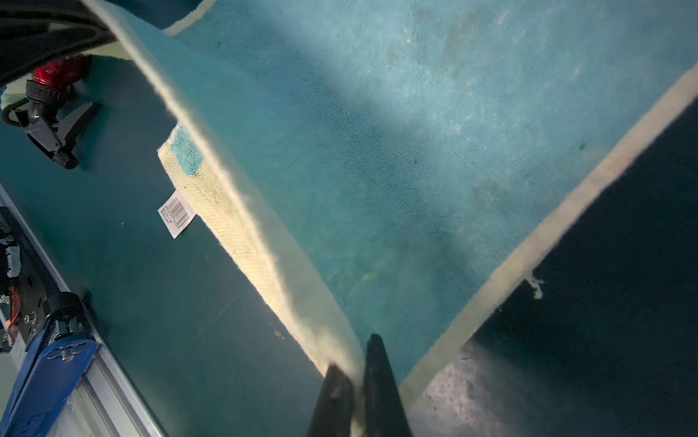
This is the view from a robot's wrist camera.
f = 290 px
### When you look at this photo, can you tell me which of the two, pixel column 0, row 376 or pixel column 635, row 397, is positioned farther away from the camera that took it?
pixel column 0, row 376

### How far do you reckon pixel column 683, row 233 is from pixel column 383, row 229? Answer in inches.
roughly 4.4 inches

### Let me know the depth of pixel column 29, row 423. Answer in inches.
roughly 11.1 inches

